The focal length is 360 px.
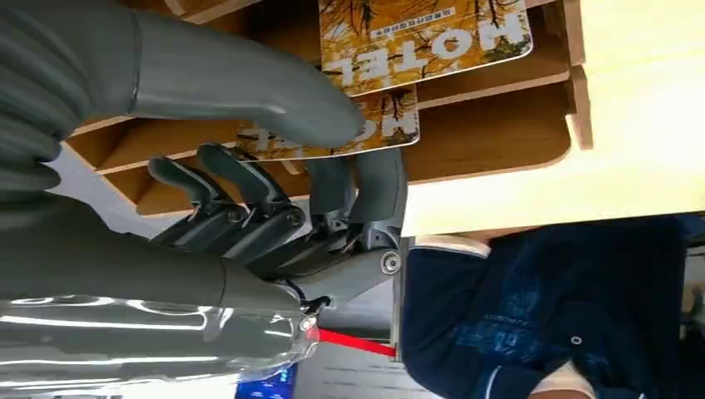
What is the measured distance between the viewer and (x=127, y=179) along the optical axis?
0.640ft

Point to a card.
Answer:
(367, 125)
